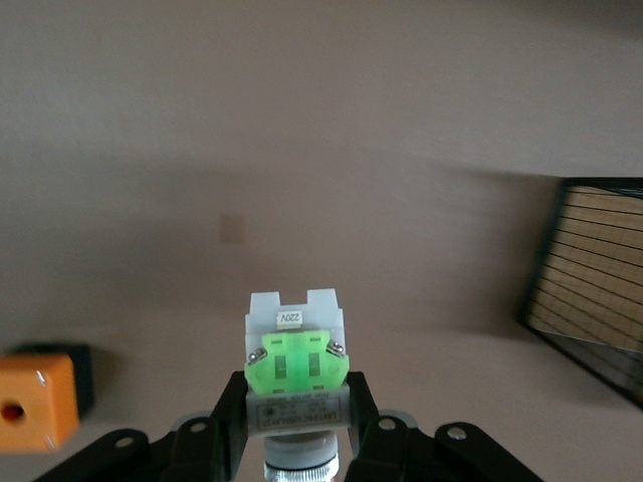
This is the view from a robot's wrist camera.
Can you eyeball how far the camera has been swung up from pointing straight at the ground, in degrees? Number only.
10

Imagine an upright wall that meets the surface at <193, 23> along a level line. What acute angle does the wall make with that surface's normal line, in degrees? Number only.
0

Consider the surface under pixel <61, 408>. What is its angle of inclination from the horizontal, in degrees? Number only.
86

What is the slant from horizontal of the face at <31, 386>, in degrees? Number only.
2

